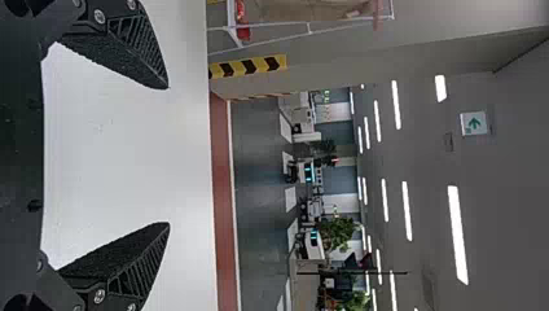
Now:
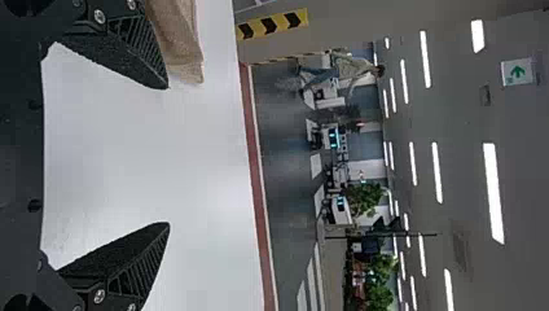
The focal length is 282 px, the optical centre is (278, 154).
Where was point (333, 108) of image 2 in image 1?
[309, 142]
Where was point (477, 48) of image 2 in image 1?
[440, 98]
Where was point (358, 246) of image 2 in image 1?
[330, 282]
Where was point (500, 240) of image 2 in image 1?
[464, 280]
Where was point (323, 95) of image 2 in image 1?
[300, 129]
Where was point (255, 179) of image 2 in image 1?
[228, 213]
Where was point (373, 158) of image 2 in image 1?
[347, 192]
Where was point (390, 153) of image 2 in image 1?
[363, 188]
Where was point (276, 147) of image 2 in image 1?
[251, 179]
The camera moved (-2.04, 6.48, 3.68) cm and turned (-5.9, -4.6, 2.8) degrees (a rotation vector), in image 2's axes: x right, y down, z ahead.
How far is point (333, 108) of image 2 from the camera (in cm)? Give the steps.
In image 1: (309, 142)
Lens distortion: small
Corrected for the turn = (309, 142) rotated by (5.9, 4.6, -2.8) degrees = (331, 110)
Disparity in x = 331 - 333 = -2 px, too small to triangulate
Depth ~ 851.8 cm
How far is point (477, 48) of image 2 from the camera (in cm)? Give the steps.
In image 1: (440, 98)
Lens distortion: small
Corrected for the turn = (440, 98) rotated by (5.9, 4.6, -2.8) degrees = (473, 54)
Disparity in y = 54 - 48 = 6 px, too small to triangulate
Depth ~ 351.4 cm
